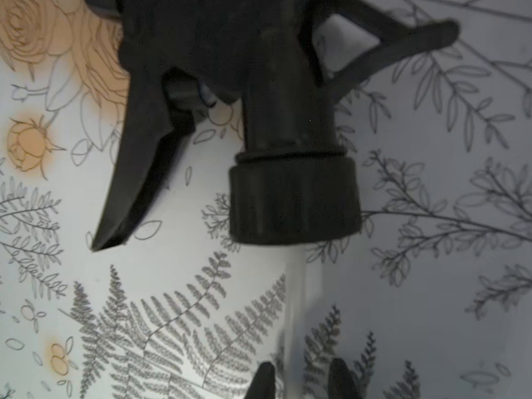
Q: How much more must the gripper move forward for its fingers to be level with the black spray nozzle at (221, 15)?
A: 1.7 cm
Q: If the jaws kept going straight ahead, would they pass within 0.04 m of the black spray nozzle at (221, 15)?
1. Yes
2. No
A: 2. No
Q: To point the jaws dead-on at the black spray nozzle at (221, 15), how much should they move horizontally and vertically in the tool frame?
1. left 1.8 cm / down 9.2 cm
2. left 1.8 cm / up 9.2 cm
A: 2. left 1.8 cm / up 9.2 cm
